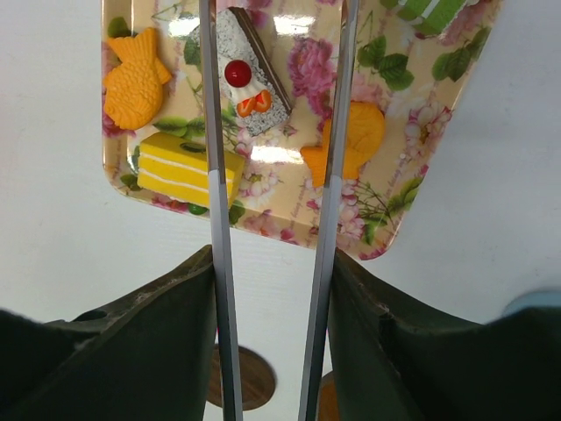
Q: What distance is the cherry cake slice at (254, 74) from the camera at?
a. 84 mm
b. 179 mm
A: b. 179 mm
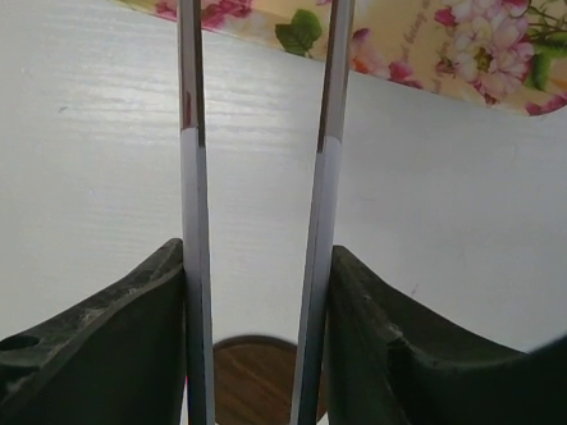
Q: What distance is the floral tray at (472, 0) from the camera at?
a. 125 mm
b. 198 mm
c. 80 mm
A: b. 198 mm
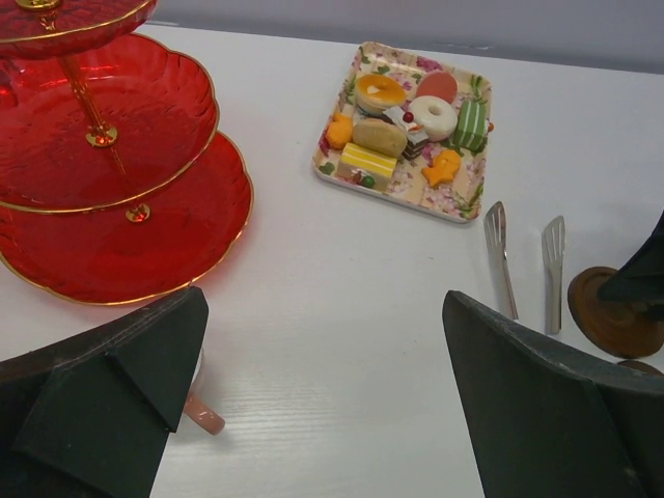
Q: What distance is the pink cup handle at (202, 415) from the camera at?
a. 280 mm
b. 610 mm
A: a. 280 mm
